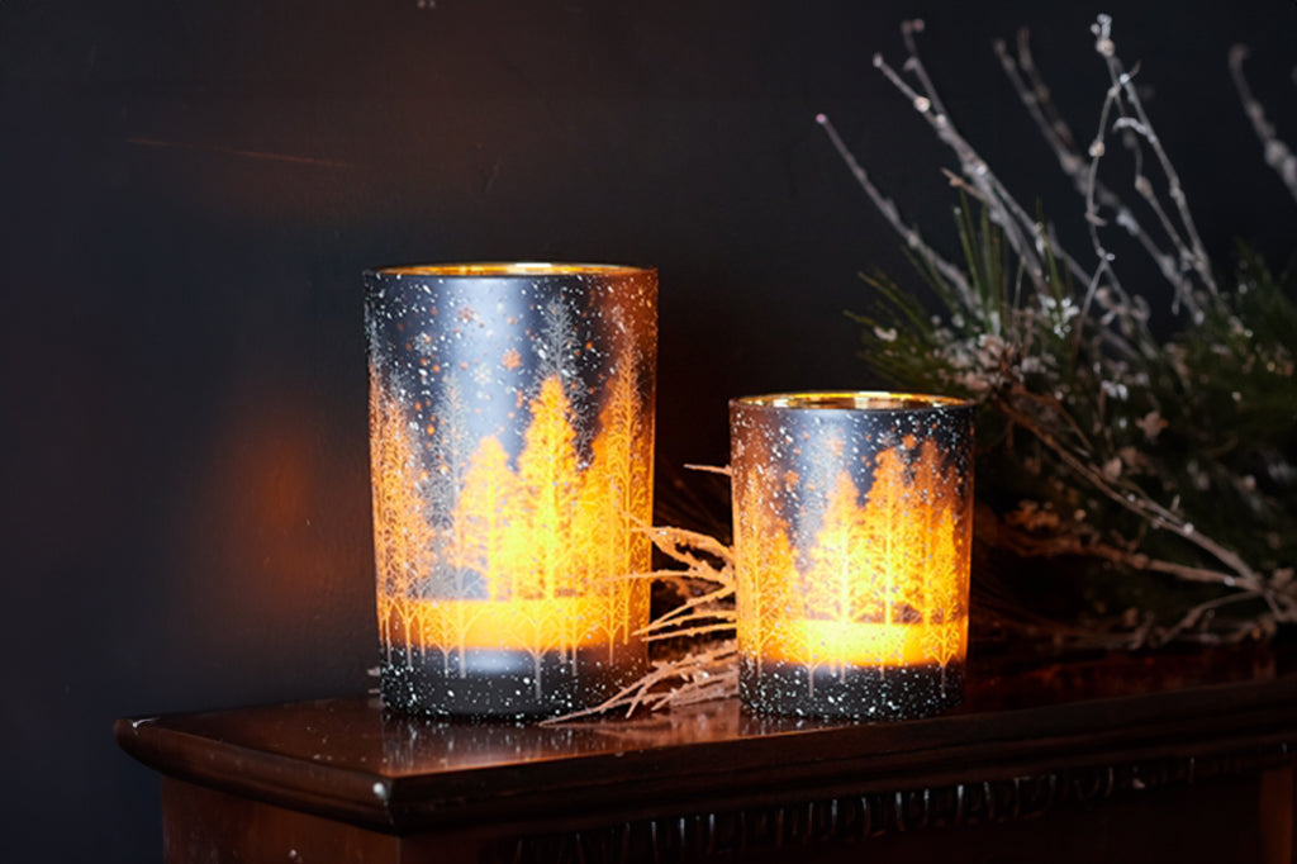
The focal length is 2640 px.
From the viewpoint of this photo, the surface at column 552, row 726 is 100.2 centimeters away.
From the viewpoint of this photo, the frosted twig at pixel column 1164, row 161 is 126.3 centimeters away.
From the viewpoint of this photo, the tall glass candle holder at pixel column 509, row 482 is 99.8 centimeters away.
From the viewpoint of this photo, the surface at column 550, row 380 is 99.7 centimeters away.
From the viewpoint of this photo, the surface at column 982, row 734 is 102.6 centimeters away.
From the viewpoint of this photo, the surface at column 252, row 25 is 105.6 centimeters away.
